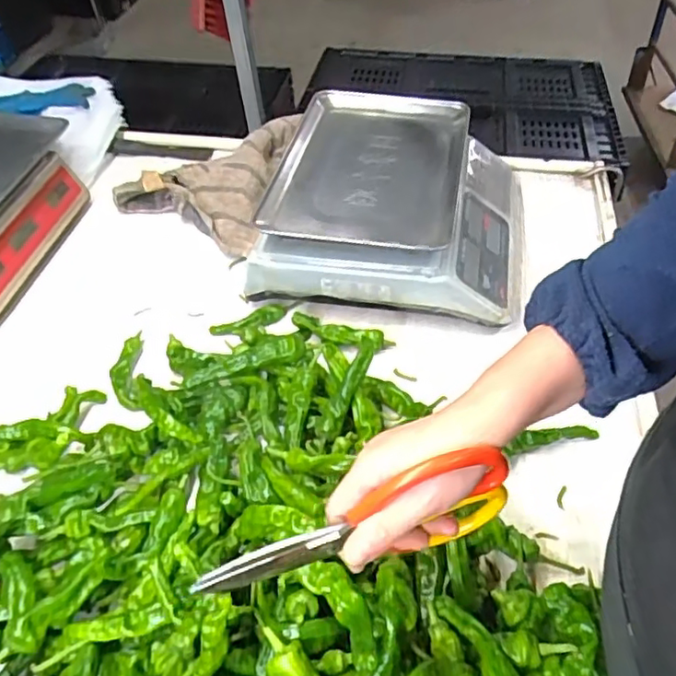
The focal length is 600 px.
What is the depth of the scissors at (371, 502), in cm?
39.4
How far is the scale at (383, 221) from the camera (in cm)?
85.0
